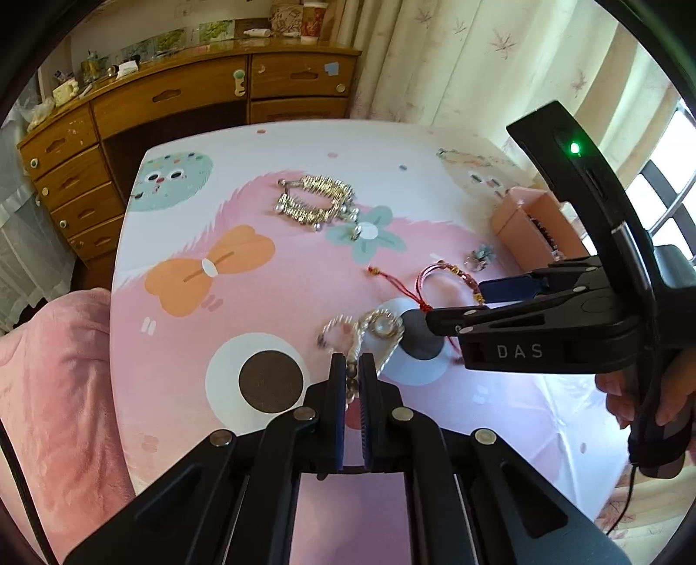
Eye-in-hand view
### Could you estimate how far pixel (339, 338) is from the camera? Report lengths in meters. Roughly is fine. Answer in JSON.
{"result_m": 0.18}

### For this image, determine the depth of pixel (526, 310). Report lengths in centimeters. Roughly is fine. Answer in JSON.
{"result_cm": 10}

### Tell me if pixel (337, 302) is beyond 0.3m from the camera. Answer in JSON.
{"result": false}

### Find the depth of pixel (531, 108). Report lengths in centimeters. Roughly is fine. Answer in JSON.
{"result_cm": 34}

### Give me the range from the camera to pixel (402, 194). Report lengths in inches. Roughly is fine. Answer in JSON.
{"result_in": 11}

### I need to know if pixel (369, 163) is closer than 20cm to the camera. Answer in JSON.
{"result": false}

